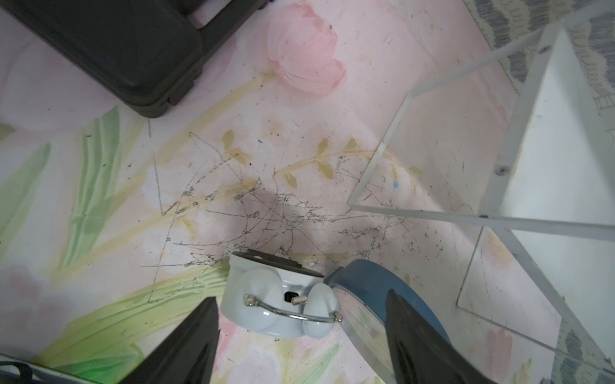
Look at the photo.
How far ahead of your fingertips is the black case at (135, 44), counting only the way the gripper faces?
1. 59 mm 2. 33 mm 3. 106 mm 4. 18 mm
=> 3
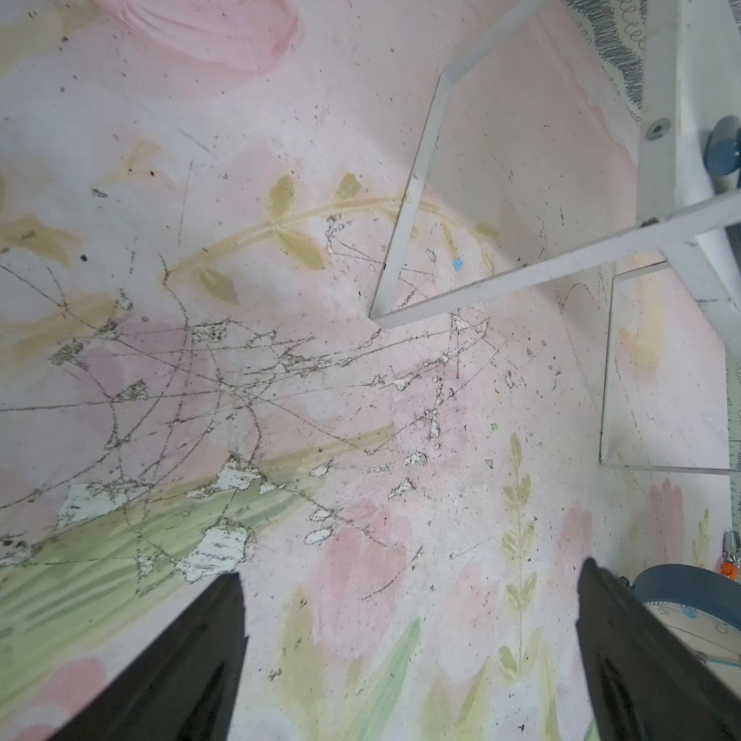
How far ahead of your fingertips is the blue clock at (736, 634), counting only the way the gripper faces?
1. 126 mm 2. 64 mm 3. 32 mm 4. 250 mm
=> 1
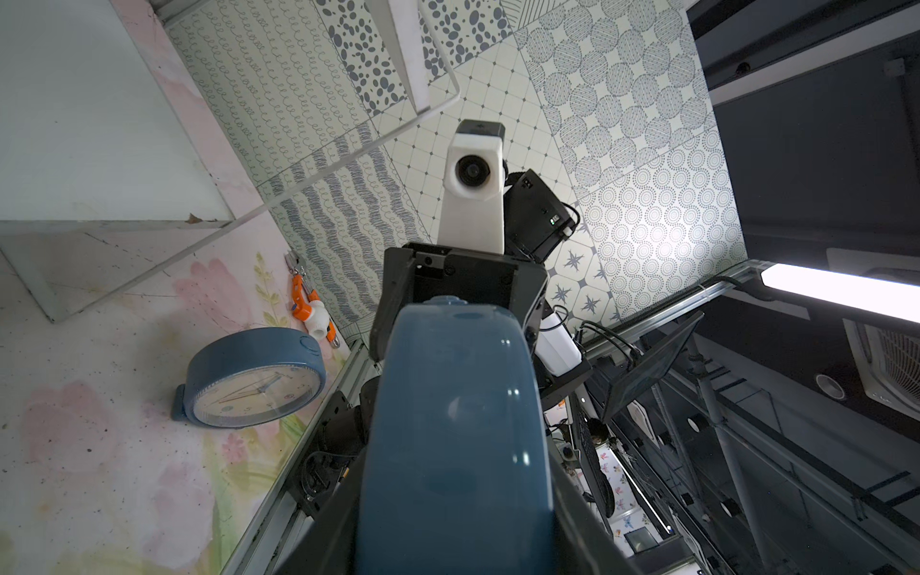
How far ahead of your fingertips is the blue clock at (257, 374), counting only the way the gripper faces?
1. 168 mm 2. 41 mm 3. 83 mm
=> 1
